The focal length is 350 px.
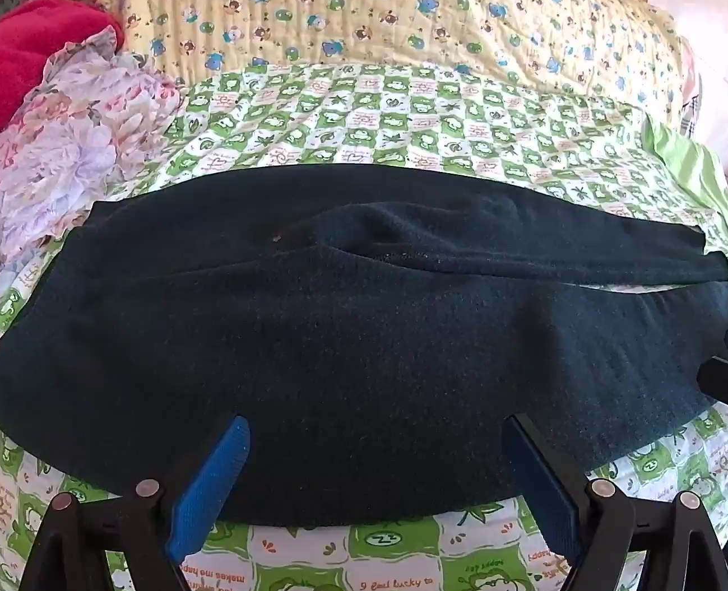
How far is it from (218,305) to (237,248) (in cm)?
5.8

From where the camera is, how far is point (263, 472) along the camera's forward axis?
0.135 m

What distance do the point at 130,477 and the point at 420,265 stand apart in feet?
0.697

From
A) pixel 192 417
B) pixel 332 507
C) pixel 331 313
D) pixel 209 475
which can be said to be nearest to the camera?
pixel 209 475

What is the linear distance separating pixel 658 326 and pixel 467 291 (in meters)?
0.175

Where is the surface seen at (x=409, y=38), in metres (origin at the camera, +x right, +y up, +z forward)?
(0.073, 0.441, 0.467)

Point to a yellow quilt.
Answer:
(382, 6)

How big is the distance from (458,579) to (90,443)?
7.80 inches

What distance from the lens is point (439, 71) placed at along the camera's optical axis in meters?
0.476

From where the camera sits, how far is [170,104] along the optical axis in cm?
41.4

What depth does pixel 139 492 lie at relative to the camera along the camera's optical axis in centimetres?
6.1

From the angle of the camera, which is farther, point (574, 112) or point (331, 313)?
point (574, 112)

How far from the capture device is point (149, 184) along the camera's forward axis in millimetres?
309

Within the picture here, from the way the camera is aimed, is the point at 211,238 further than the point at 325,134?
No

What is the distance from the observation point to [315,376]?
0.169 m

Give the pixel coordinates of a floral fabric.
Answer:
[74,140]

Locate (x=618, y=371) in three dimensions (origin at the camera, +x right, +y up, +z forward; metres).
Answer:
(0.167, -0.047, 0.177)

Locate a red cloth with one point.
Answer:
(1, 73)

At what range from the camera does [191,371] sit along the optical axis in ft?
0.545

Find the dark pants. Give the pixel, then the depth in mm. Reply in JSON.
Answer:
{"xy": [326, 325], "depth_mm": 188}

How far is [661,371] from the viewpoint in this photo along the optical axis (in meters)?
0.176
